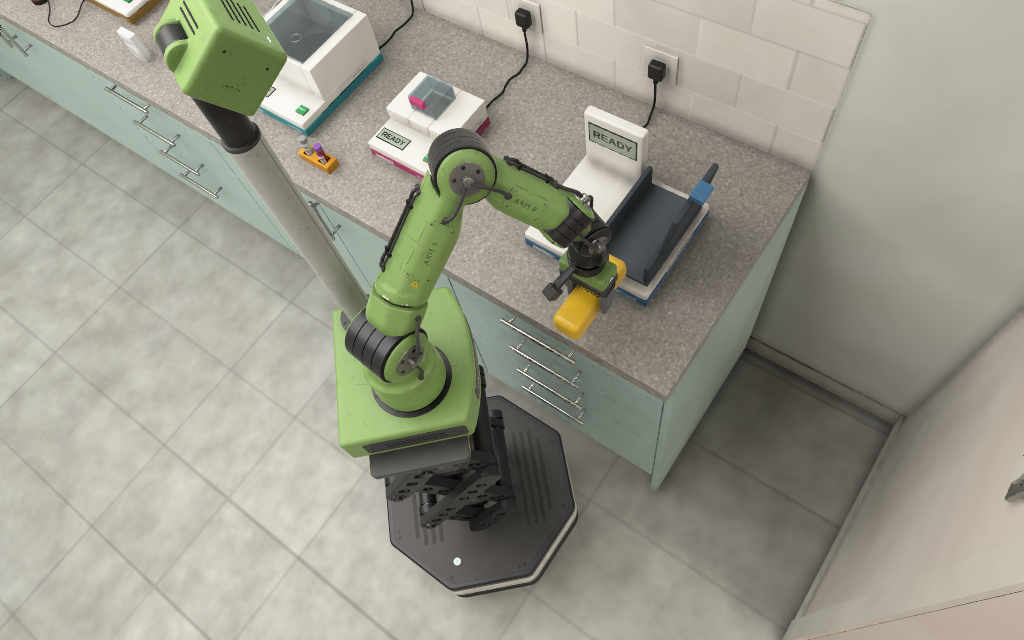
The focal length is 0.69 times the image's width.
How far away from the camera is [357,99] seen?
182.8 centimetres

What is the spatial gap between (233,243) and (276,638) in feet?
4.89

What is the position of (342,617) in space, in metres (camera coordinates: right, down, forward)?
(-0.507, 0.889, 2.135)

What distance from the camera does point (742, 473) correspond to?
2170 millimetres

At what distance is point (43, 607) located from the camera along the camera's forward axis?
226.9cm

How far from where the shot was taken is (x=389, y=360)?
1109mm

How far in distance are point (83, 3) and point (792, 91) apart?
2062 millimetres

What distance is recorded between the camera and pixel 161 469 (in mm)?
2431

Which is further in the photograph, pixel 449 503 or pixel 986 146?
pixel 449 503

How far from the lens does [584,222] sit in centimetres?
108.1

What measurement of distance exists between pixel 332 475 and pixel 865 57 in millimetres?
1892

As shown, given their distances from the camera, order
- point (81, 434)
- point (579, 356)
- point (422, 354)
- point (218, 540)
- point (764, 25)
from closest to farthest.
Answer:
1. point (422, 354)
2. point (764, 25)
3. point (579, 356)
4. point (218, 540)
5. point (81, 434)

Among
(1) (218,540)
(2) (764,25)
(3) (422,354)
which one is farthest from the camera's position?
(1) (218,540)

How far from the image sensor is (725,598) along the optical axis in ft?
6.63

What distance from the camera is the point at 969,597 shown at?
35.72 inches

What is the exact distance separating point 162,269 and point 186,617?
4.368 feet

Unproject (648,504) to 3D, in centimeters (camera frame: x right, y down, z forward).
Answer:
(41.4, 55.9, 216.5)

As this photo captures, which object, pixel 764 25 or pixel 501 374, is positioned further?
pixel 501 374

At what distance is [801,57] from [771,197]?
0.989ft

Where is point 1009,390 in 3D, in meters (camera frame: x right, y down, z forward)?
(0.888, 0.126, 1.274)

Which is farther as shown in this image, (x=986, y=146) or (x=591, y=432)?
(x=591, y=432)

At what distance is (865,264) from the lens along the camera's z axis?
1.69 metres

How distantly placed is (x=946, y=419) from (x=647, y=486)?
0.86m
